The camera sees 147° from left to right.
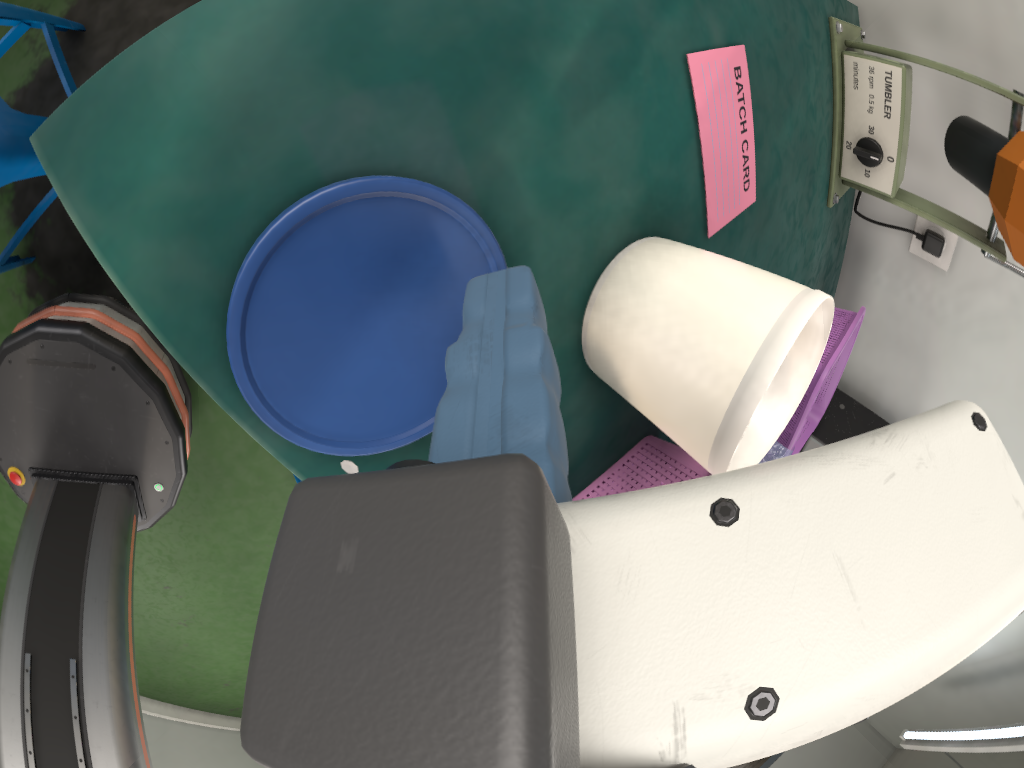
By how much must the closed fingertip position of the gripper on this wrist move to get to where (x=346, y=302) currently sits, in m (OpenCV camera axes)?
(-0.058, 0.001, -0.003)

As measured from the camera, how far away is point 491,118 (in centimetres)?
12.9

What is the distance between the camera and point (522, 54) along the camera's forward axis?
11.9 cm

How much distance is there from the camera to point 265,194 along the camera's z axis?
101 millimetres

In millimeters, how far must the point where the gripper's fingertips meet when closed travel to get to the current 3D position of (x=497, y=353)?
42

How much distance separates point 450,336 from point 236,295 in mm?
86

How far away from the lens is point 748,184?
0.785ft

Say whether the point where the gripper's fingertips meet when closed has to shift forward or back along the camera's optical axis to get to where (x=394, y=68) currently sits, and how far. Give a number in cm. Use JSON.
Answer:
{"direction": "back", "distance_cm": 3.3}

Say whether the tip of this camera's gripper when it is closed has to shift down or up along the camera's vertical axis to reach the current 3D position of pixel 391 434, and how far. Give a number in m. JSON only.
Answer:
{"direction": "down", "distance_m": 0.053}

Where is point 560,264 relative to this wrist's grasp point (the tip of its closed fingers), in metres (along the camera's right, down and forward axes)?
(0.024, -0.028, 0.052)

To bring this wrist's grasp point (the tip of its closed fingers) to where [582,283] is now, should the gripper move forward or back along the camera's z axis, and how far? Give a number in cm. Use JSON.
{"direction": "forward", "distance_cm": 6.7}

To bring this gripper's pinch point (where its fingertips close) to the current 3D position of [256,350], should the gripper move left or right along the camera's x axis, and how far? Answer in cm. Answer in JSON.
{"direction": "left", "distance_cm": 8.8}

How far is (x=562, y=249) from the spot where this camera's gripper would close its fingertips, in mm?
64

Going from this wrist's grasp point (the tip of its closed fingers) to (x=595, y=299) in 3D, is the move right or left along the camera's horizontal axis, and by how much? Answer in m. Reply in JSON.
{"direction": "right", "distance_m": 0.044}

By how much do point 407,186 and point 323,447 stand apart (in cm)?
10.7

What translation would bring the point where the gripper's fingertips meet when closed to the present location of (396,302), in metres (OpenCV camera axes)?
(-0.042, 0.000, 0.008)

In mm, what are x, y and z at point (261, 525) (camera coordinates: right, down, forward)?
(-773, 437, 1012)

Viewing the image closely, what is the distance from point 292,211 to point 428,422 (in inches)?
4.27

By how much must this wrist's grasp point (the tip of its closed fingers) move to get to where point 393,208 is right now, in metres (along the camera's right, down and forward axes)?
(-0.040, -0.029, -0.011)

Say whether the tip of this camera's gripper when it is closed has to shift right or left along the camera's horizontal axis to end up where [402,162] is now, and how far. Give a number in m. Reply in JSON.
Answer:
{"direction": "left", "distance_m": 0.038}
